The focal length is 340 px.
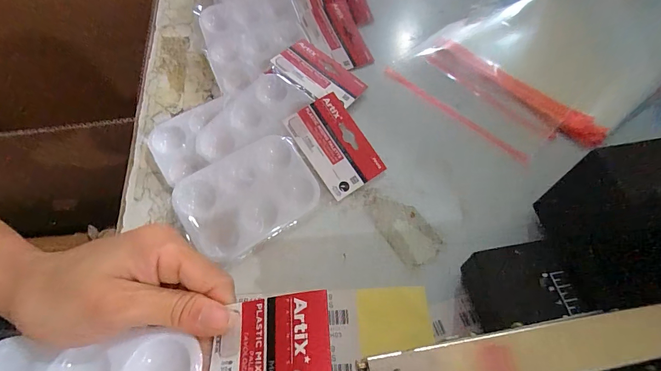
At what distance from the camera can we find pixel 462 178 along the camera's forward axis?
0.35 meters

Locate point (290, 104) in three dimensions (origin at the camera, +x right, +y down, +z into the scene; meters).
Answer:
(-0.043, -0.086, 0.363)

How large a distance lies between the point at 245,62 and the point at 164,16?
0.17 metres

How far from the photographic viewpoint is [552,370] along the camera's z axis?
16.9 cm

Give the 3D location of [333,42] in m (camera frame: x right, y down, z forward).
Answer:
(0.004, -0.186, 0.444)

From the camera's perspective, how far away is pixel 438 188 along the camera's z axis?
1.136 ft

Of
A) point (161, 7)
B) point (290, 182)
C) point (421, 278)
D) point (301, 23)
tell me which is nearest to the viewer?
point (421, 278)

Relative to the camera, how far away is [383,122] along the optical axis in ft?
1.27

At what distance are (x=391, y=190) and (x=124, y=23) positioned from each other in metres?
0.77

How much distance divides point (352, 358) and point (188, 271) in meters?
0.16

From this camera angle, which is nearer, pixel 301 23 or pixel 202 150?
pixel 202 150

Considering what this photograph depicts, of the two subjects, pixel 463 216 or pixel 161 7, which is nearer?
pixel 463 216

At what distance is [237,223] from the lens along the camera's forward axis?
0.32 meters

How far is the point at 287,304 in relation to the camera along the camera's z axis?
0.17 m

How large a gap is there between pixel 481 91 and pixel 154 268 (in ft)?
1.27

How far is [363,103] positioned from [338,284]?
215mm

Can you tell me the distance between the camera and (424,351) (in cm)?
16.9

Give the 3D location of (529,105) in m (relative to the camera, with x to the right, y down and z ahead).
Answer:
(0.228, -0.092, 0.391)

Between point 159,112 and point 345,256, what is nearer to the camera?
point 345,256

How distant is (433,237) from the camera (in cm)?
31.9

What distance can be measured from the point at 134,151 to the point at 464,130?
14.38 inches

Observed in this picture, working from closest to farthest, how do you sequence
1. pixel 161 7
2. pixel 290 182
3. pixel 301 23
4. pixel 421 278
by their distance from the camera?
pixel 421 278, pixel 290 182, pixel 301 23, pixel 161 7

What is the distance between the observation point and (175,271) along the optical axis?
177 mm
